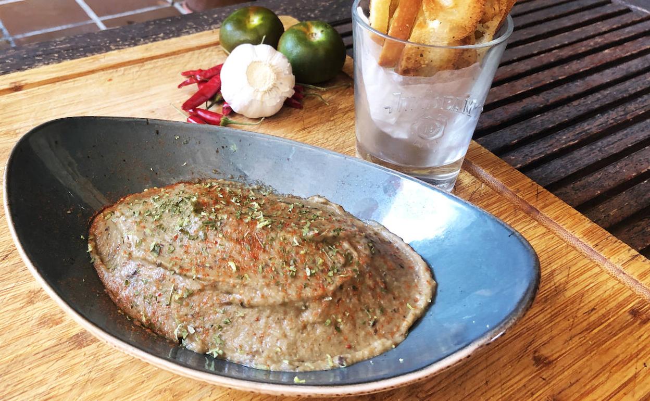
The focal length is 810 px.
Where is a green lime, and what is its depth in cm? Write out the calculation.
Pixel: (313, 50)
Endpoints: (286, 30), (338, 71)
Span in pixels = sqrt((338 - 286)^2 + (71 - 30)^2) = 66 px
True span: about 4.5 cm
Distance from the camera = focal length * true span / span in pixels = 810 * 4.5 / 66 = 55.2 cm
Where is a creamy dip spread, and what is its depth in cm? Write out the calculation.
Pixel: (260, 276)
Endpoints: (88, 242), (426, 304)
Span in pixels = sqrt((426 - 88)^2 + (304 - 242)^2) = 344 px
True span: about 15.5 cm
Distance from the camera = focal length * true span / span in pixels = 810 * 15.5 / 344 = 36.5 cm
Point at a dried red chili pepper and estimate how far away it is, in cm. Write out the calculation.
Pixel: (217, 117)
Endpoints: (187, 112), (261, 123)
Span in pixels = sqrt((261 - 187)^2 + (123 - 112)^2) = 75 px
True span: about 4.8 cm
Distance from the camera = focal length * true span / span in pixels = 810 * 4.8 / 75 = 51.8 cm
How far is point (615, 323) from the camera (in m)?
0.395
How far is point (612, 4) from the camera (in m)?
0.713
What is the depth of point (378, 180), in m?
0.416
